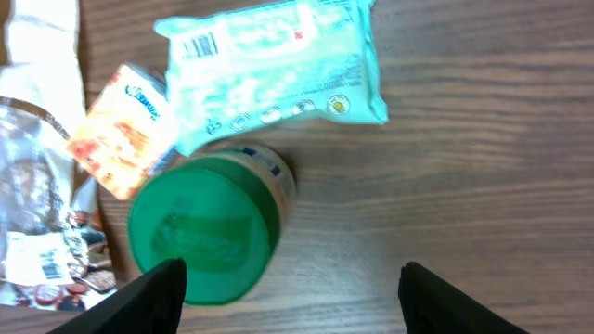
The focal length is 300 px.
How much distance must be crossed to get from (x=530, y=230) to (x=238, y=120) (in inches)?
7.72

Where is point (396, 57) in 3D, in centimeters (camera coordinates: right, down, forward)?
(6.2, -6.6, 18.2)

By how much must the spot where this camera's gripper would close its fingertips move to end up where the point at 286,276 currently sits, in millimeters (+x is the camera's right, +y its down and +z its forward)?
(-6, 46, 125)

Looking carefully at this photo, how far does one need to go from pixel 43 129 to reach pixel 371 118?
0.22 meters

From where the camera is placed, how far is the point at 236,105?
0.567 feet

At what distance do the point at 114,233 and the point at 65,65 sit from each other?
0.12m

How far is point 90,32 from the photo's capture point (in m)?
0.20

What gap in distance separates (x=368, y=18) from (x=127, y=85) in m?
0.15

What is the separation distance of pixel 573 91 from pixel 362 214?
0.466ft

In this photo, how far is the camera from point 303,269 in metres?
0.22

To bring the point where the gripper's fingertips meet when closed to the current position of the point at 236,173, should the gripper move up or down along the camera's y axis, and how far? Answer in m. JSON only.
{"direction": "up", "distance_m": 0.031}

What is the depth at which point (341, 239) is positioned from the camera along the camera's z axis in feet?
0.69

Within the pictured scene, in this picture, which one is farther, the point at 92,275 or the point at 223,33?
the point at 92,275

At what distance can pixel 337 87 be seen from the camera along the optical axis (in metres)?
0.16

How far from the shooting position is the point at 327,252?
212 mm

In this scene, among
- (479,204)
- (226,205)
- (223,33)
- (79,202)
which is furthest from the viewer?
(79,202)

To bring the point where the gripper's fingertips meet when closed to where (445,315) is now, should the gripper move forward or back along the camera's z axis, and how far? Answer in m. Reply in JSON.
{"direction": "back", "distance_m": 0.027}

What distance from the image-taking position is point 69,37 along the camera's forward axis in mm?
194

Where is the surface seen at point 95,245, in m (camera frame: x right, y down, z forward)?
(-0.145, 0.058, 0.217)

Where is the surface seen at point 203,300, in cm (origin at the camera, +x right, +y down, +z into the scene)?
(-3.8, 5.6, 12.4)

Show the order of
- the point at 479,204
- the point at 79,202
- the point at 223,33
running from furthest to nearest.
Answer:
the point at 79,202 → the point at 479,204 → the point at 223,33

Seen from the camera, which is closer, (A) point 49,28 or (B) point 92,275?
(A) point 49,28

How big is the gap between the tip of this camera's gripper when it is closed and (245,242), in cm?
3.2

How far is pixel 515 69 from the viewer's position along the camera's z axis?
0.573ft

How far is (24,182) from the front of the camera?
0.687 feet

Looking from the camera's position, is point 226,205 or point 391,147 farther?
point 391,147

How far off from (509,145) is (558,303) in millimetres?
113
